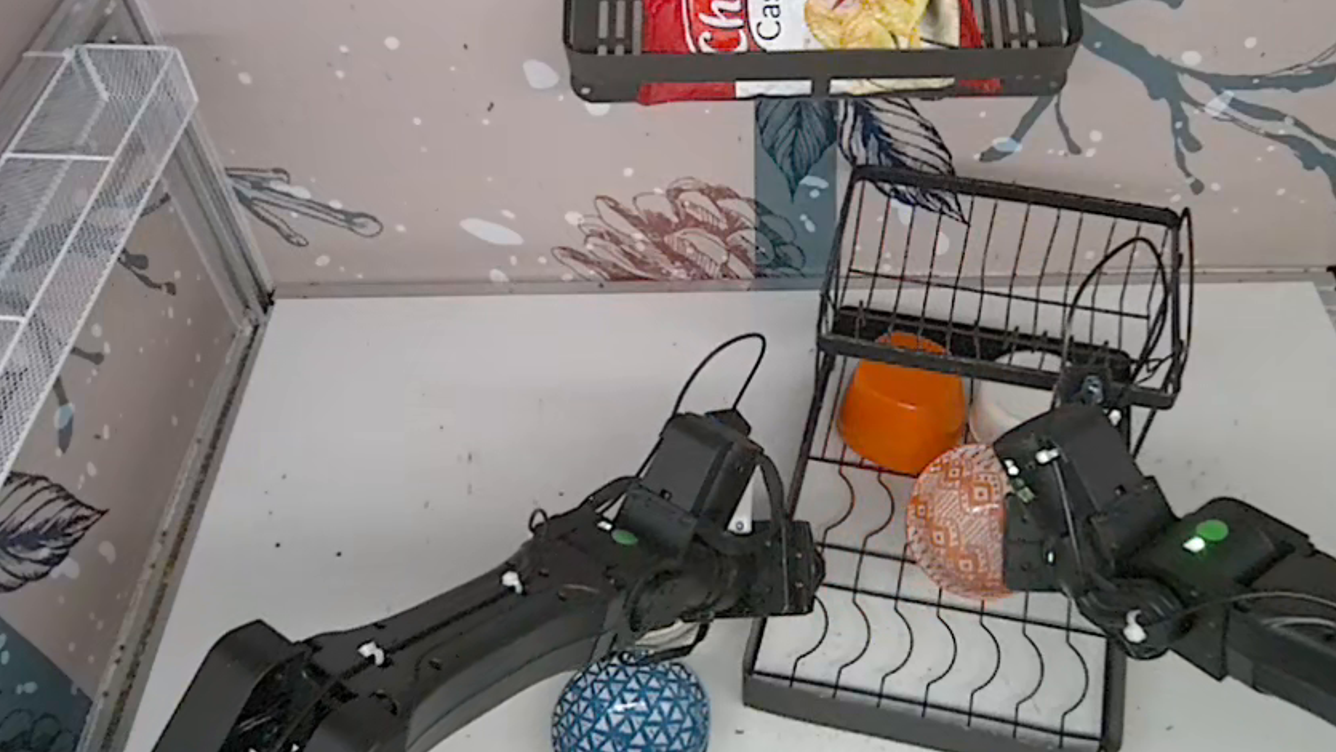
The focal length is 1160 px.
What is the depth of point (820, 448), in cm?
107.3
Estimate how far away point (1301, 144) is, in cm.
115.8
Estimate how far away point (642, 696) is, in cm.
89.6
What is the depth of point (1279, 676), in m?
0.546
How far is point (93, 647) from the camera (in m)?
0.998
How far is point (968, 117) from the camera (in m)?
1.139
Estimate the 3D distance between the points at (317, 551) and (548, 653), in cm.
52.2
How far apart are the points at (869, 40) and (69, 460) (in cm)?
74.2
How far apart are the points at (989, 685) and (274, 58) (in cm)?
84.1
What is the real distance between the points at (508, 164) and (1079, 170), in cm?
57.8
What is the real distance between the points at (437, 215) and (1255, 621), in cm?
91.2
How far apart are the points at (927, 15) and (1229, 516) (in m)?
0.462
